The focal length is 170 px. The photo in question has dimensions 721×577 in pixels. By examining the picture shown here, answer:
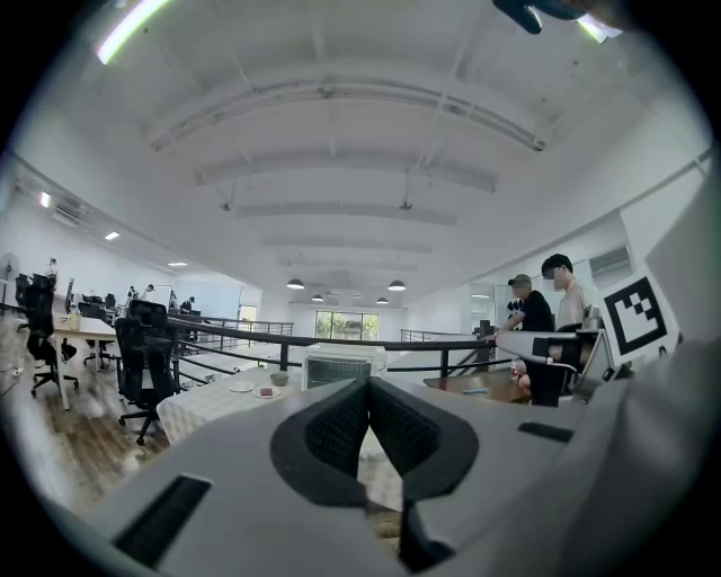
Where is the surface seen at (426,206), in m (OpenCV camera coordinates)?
(1.403, -1.866, 3.386)

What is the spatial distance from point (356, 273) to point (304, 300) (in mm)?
2508

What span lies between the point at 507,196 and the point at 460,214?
126.6cm

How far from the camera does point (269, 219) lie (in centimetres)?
395.0

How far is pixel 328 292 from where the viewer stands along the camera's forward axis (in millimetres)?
7149

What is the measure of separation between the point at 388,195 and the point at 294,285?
350.2cm

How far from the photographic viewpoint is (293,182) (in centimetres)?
282.8

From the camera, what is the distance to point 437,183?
2.643 meters

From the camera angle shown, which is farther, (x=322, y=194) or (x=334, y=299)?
(x=334, y=299)

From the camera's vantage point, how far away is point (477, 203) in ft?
9.721

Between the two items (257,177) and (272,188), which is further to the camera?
(272,188)

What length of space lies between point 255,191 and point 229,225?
1.541 m

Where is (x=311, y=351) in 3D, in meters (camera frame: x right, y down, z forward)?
(-0.253, 0.297, 0.802)

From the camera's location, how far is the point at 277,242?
4922 mm

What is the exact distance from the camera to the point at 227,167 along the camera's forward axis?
216.4cm

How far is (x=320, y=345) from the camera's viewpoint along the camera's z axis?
97.2 cm

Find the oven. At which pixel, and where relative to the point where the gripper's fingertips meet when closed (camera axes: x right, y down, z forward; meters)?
(339, 366), offset (-0.119, 0.315, 0.677)

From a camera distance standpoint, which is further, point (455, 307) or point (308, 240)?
point (308, 240)
